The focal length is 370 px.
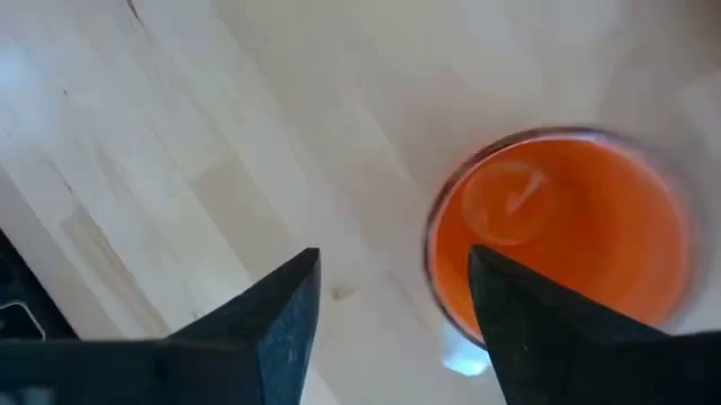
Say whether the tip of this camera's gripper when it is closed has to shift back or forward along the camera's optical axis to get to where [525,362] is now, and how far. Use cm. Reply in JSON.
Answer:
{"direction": "back", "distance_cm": 3.3}

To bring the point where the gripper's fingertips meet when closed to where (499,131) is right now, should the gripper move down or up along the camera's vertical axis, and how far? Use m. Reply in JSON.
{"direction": "up", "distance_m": 0.060}

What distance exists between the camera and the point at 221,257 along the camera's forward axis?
0.272 meters

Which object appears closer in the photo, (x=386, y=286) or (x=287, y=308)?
(x=287, y=308)

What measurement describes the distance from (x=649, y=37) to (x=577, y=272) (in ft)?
0.434

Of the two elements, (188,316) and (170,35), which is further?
(188,316)

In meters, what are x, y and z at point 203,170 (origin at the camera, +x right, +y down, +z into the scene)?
(-0.113, -0.023, 0.262)

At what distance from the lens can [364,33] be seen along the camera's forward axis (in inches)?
8.66

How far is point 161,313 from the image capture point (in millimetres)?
295

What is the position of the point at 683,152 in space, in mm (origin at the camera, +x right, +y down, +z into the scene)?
(173, -27, 195)

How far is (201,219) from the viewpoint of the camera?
0.270m

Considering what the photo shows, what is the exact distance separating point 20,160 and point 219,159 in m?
0.184

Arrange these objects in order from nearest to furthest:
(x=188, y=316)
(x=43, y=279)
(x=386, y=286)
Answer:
(x=386, y=286) → (x=188, y=316) → (x=43, y=279)

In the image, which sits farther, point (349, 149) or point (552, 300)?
point (349, 149)

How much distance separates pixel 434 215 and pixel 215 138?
158 millimetres

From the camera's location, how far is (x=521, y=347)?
78mm

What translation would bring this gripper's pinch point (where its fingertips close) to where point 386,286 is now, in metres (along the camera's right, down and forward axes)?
(0.006, 0.038, 0.138)

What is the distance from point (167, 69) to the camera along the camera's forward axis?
0.831 feet

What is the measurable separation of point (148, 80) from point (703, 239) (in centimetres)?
36.1

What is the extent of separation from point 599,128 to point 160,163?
0.946ft

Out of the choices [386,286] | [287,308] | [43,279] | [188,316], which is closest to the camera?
[287,308]

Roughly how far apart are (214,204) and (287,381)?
215mm

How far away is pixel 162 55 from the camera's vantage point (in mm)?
252

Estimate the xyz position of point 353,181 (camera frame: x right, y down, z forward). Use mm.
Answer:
(-6, -14, 239)

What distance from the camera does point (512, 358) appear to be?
0.082 metres

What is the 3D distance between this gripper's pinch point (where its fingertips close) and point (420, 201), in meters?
0.127

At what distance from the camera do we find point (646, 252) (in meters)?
0.206
